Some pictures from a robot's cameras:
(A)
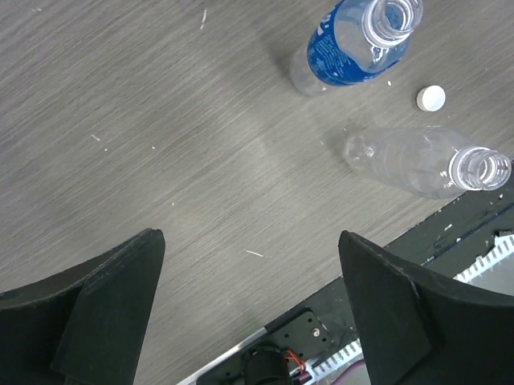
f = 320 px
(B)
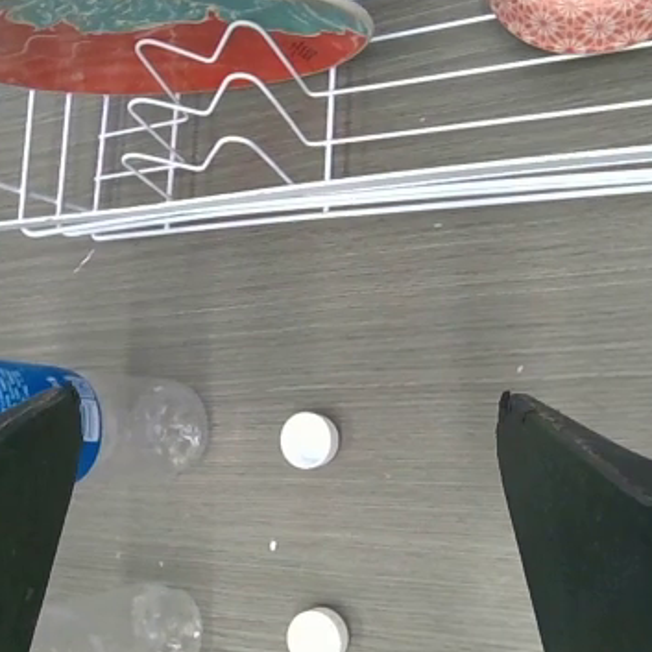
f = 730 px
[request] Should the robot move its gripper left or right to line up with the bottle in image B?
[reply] left
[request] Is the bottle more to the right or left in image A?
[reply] right
